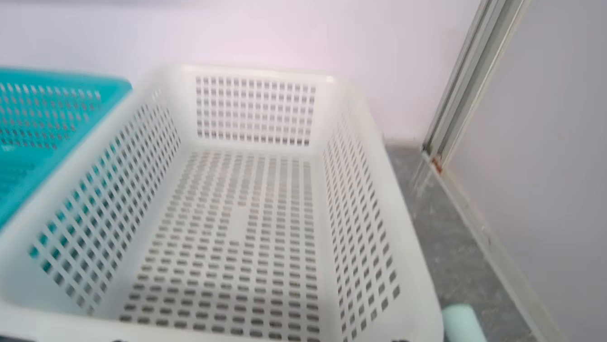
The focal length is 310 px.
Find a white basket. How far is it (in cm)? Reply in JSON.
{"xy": [215, 238], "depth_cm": 32.2}
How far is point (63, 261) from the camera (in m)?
0.220
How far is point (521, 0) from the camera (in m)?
0.361
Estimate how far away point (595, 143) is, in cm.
28.1
